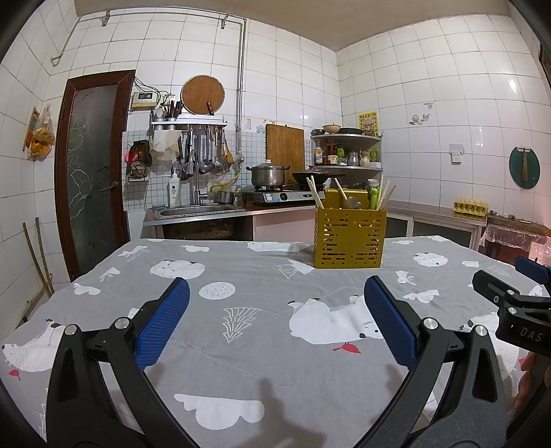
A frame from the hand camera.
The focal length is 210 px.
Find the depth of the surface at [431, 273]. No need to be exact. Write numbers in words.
Thirty-six centimetres.
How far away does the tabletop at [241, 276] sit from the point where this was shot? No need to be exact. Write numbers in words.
Forty centimetres.
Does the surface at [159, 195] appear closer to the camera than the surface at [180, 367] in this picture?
Nope.
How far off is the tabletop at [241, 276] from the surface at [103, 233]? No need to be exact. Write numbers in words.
One hundred fifty-one centimetres.
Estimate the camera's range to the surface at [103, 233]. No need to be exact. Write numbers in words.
One hundred twenty-four centimetres.
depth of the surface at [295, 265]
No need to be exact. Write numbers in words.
Forty-five centimetres.
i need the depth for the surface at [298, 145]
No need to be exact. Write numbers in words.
Two hundred centimetres.
